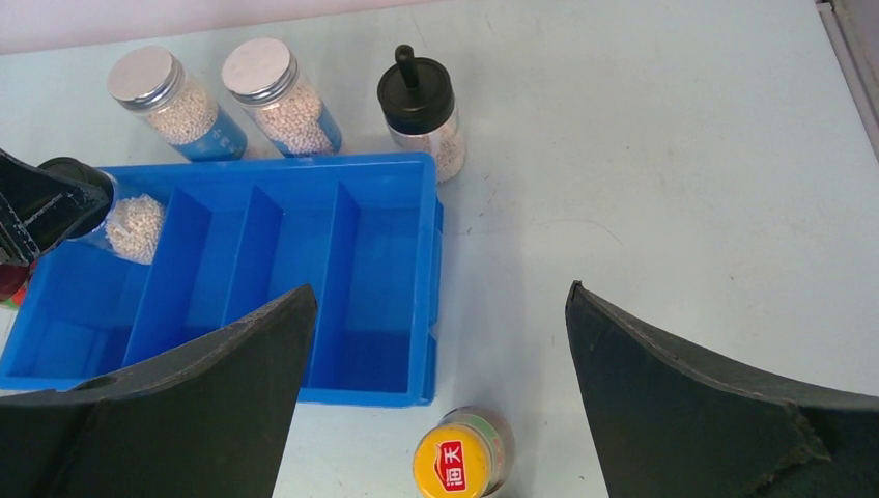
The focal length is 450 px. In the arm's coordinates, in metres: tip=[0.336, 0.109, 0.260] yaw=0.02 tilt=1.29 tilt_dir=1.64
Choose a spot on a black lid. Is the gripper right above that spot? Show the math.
Black lid: at (416, 95)
Spot straight below the gripper: (491, 381)
Gap right in the picture: about -0.043 m
Gap up in the picture: about 0.208 m
Picture right, in the arm's axes = (cos(yaw), sin(yaw)) = (cos(0.02), sin(0.02)) = (1.000, 0.020)
Picture up, in the arm's axes = (-sin(yaw), cos(yaw)) = (-0.020, 1.000)
Move = gap right * picture right + gap up * picture up = -0.043 * (1.000, 0.020) + 0.208 * (-0.020, 1.000) = (-0.047, 0.207) m
New position = tip + move = (0.336, 0.109) + (-0.047, 0.207) = (0.289, 0.316) m
Distance to move = sqrt((-0.047)^2 + 0.207^2) = 0.212 m
Lined up (within 0.02 m)? 0.212 >= 0.02, so no
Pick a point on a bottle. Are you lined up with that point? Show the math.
Bottle: at (266, 82)
Spot straight below the gripper: (491, 381)
Gap right in the picture: about -0.148 m
Gap up in the picture: about 0.201 m
Picture right, in the arm's axes = (cos(yaw), sin(yaw)) = (cos(0.02), sin(0.02)) = (1.000, 0.020)
Picture up, in the arm's axes = (-sin(yaw), cos(yaw)) = (-0.020, 1.000)
Move = gap right * picture right + gap up * picture up = -0.148 * (1.000, 0.020) + 0.201 * (-0.020, 1.000) = (-0.152, 0.198) m
New position = tip + move = (0.336, 0.109) + (-0.152, 0.198) = (0.184, 0.307) m
Distance to move = sqrt((-0.152)^2 + 0.198^2) = 0.250 m
Lined up (within 0.02 m)? 0.250 >= 0.02, so no
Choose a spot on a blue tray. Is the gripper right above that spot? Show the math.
Blue tray: at (160, 305)
Spot straight below the gripper: (491, 381)
Gap right in the picture: about -0.292 m
Gap up in the picture: about 0.065 m
Picture right, in the arm's axes = (cos(yaw), sin(yaw)) = (cos(0.02), sin(0.02)) = (1.000, 0.020)
Picture up, in the arm's axes = (-sin(yaw), cos(yaw)) = (-0.020, 1.000)
Move = gap right * picture right + gap up * picture up = -0.292 * (1.000, 0.020) + 0.065 * (-0.020, 1.000) = (-0.293, 0.059) m
New position = tip + move = (0.336, 0.109) + (-0.293, 0.059) = (0.043, 0.168) m
Distance to move = sqrt((-0.293)^2 + 0.059^2) = 0.299 m
Lined up (within 0.02 m)? 0.299 >= 0.02, so no
